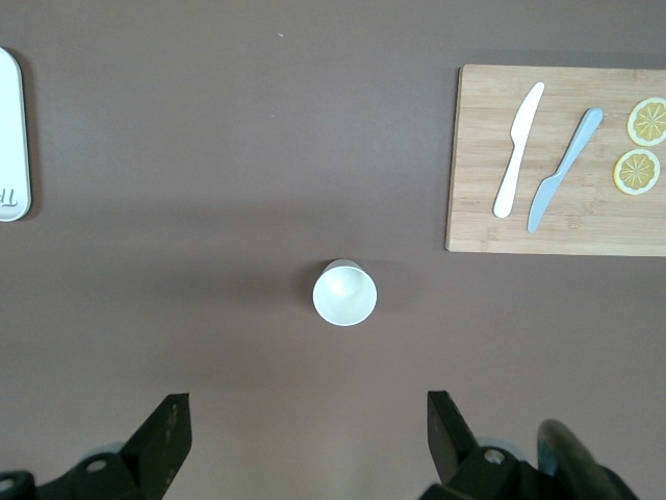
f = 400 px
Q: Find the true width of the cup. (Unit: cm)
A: 8.3
